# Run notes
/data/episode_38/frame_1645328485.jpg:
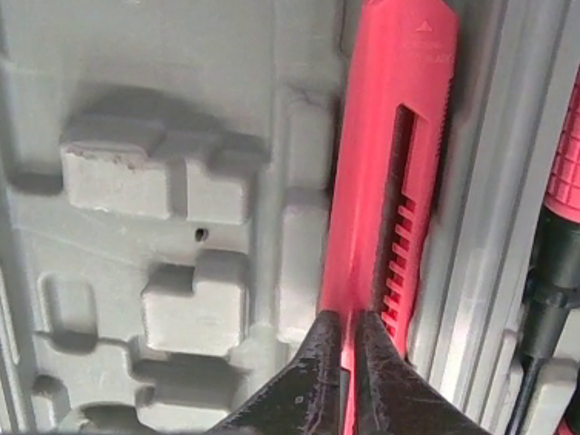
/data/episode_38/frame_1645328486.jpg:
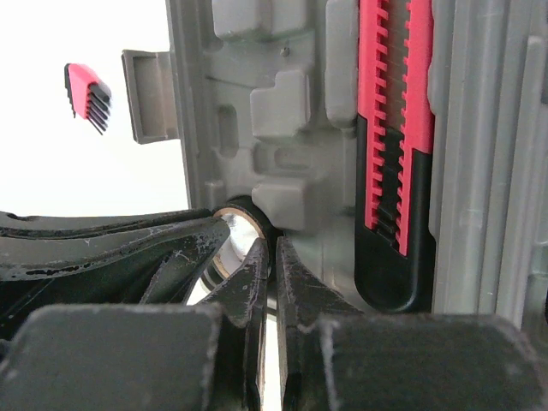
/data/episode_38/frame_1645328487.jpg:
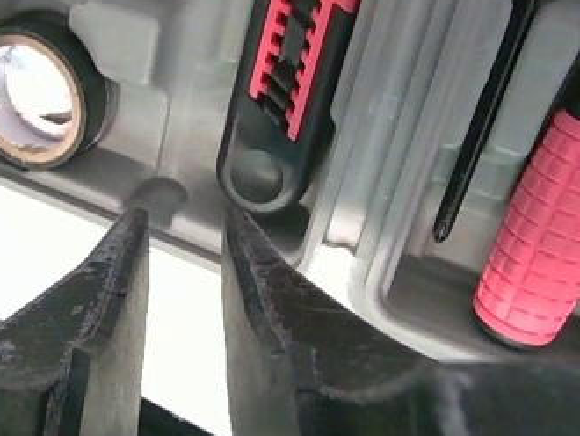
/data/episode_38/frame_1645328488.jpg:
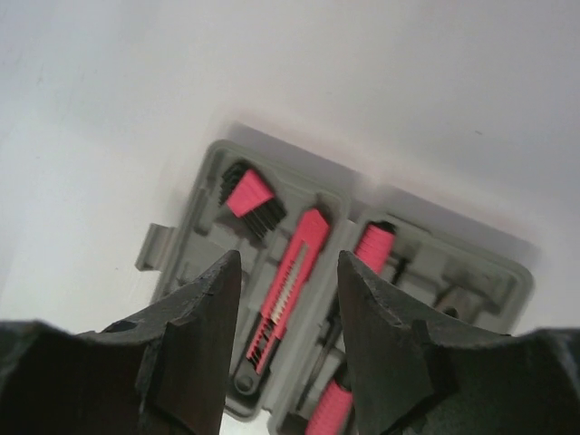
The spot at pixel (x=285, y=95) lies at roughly 11.3 inches from the camera.
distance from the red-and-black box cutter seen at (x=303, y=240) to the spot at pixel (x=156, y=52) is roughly 8.4 inches
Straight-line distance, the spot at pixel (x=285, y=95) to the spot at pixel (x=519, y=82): 6.7 inches.
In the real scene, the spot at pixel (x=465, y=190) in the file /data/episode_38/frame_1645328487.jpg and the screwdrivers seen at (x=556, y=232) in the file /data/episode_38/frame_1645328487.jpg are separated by 0.8 inches, point to point.
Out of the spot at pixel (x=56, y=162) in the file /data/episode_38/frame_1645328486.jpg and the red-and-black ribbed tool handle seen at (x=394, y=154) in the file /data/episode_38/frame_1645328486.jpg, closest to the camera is the red-and-black ribbed tool handle seen at (x=394, y=154) in the file /data/episode_38/frame_1645328486.jpg.
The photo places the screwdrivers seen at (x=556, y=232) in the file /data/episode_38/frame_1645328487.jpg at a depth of 6.2 inches.
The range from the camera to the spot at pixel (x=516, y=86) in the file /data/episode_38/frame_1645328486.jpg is 3.2 inches.
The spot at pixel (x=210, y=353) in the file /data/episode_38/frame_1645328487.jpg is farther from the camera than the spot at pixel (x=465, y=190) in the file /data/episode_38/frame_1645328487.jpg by 2.4 inches.
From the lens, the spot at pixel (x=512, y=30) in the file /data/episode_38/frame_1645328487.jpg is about 5.9 inches away.
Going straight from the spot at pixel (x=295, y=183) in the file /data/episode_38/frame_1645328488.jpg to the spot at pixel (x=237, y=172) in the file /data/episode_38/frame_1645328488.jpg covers 2.1 inches.
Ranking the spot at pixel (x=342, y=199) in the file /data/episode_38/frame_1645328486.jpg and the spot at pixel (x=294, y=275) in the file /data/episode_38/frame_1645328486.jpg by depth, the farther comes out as the spot at pixel (x=342, y=199) in the file /data/episode_38/frame_1645328486.jpg.
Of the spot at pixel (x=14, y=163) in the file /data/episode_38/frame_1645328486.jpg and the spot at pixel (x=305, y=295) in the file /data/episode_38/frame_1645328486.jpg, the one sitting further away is the spot at pixel (x=14, y=163) in the file /data/episode_38/frame_1645328486.jpg.
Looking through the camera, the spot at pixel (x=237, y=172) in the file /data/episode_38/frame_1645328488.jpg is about 11.4 inches away.
